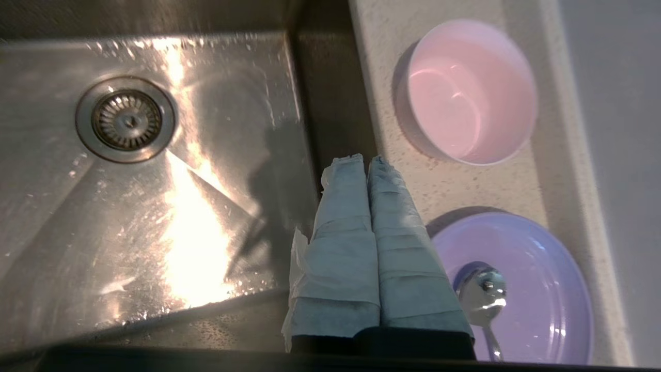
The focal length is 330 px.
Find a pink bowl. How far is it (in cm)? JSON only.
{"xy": [468, 93], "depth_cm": 31.9}
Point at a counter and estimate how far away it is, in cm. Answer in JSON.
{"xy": [444, 186], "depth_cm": 30.5}
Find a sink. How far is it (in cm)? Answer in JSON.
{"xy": [154, 217], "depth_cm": 44.3}
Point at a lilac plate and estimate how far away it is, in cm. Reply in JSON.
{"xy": [536, 289], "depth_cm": 30.2}
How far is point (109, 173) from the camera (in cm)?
43.5
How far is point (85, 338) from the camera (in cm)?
40.3
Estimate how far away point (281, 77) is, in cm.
50.7
